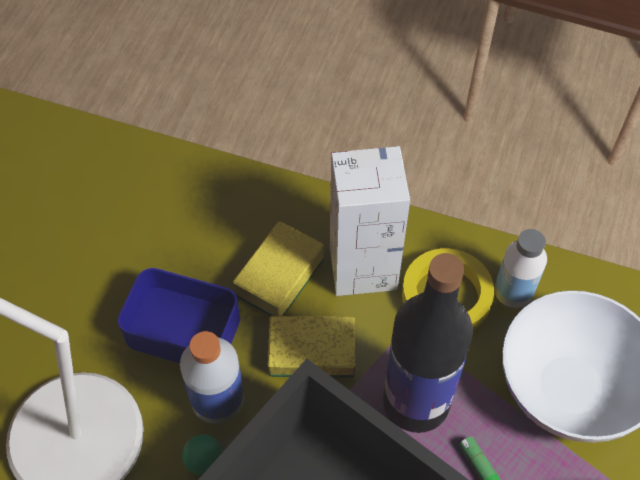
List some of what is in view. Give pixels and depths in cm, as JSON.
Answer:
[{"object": "sponge", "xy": [311, 343], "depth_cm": 108.1}]

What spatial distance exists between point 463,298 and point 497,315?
1.76 inches

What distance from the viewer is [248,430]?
93.3 centimetres

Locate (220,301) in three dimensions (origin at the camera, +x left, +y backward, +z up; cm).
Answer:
(11.8, -113.0, -7.3)

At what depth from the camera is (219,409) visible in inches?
40.48

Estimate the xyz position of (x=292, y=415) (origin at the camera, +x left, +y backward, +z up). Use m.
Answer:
(0.029, -1.000, -0.184)

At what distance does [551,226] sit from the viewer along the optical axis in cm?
231.6

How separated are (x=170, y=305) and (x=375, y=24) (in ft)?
5.591

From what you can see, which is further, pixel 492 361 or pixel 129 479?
pixel 492 361

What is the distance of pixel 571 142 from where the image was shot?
2.449m

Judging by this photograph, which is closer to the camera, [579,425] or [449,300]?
[449,300]

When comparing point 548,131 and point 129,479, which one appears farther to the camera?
point 548,131

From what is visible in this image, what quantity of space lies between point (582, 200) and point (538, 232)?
1.364 metres

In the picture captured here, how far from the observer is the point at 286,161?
7.935 ft

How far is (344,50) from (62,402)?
174.2 cm

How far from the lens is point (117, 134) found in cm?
127.4

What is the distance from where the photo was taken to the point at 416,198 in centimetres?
235.9

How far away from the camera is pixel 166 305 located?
3.730 feet
